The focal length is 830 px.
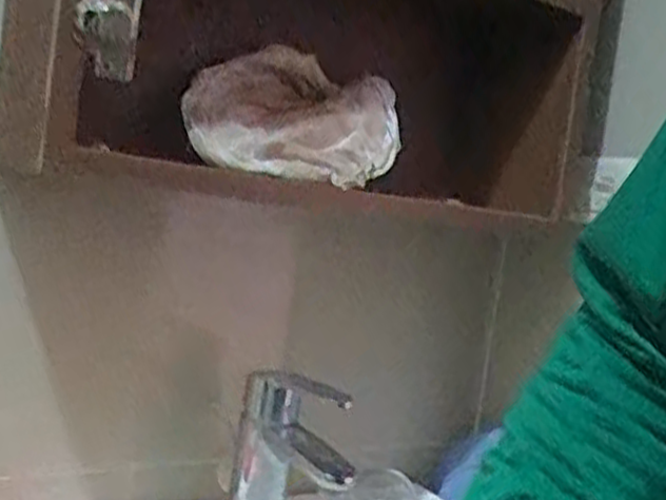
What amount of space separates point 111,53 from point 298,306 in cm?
38.1

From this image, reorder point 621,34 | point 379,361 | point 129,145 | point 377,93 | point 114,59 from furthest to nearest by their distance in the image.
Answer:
point 379,361 > point 621,34 > point 377,93 > point 129,145 > point 114,59

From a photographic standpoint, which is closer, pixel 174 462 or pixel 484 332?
pixel 174 462

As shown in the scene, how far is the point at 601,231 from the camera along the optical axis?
1.299ft

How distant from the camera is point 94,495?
706 mm

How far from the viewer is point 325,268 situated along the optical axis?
838 mm

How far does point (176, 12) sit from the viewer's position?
61.3cm

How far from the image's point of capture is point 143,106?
2.026ft

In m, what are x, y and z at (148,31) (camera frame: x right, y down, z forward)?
(-0.121, -0.143, 0.540)

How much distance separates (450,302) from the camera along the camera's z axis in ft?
3.143

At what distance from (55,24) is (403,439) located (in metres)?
0.619

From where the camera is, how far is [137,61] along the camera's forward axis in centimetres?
54.4

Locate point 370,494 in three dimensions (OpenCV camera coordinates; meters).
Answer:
(0.037, 0.244, 0.828)

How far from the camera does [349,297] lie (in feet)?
2.861

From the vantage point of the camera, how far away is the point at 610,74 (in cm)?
82.5

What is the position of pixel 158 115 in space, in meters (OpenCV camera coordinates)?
(-0.139, -0.107, 0.657)

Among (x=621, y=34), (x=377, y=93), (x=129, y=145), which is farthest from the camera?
(x=621, y=34)

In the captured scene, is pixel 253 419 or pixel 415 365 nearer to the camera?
pixel 253 419

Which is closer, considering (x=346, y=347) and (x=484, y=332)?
(x=346, y=347)

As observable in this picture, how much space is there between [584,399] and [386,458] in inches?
22.66

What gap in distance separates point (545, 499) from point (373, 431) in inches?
21.92

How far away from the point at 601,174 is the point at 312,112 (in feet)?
1.056

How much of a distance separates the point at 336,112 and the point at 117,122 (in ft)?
0.587
